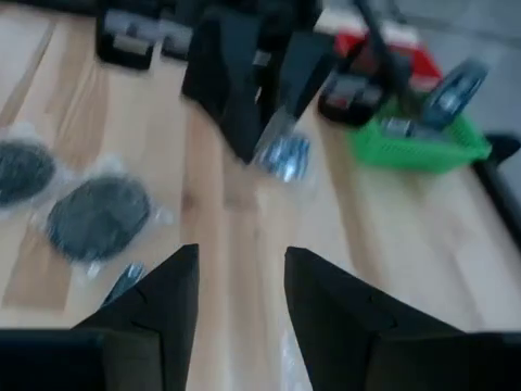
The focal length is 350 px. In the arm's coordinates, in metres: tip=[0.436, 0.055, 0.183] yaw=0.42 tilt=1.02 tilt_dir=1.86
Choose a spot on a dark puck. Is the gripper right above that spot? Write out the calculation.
Dark puck: at (98, 217)
Spot straight below the gripper: (169, 375)
Error right in the picture ≈ -0.074 m
Error up in the picture ≈ 0.122 m
Picture right, in the arm's axes = (cos(yaw), sin(yaw)) = (cos(0.42), sin(0.42)) = (0.913, 0.408)
Picture up, in the arm's axes = (-sin(yaw), cos(yaw)) = (-0.408, 0.913)
Move = error right × picture right + error up × picture up = -0.074 × (0.913, 0.408) + 0.122 × (-0.408, 0.913) = (-0.117, 0.081) m
Goal = tip + move = (0.436, 0.055) + (-0.117, 0.081) = (0.319, 0.136) m
Distance to move = √((-0.117)² + 0.081²) = 0.142 m
Lined up (within 0.02 m)? 0.142 ≥ 0.02, so no
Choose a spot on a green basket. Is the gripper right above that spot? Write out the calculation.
Green basket: at (397, 152)
Spot straight below the gripper: (169, 375)
Error right in the picture ≈ 0.250 m
Error up in the picture ≈ 0.244 m
Picture right, in the arm's axes = (cos(yaw), sin(yaw)) = (cos(0.42), sin(0.42)) = (0.913, 0.408)
Picture up, in the arm's axes = (-sin(yaw), cos(yaw)) = (-0.408, 0.913)
Move = error right × picture right + error up × picture up = 0.250 × (0.913, 0.408) + 0.244 × (-0.408, 0.913) = (0.129, 0.325) m
Goal = tip + move = (0.436, 0.055) + (0.129, 0.325) = (0.565, 0.380) m
Distance to move = √(0.129² + 0.325²) = 0.350 m
Lined up (within 0.02 m)? 0.350 ≥ 0.02, so no
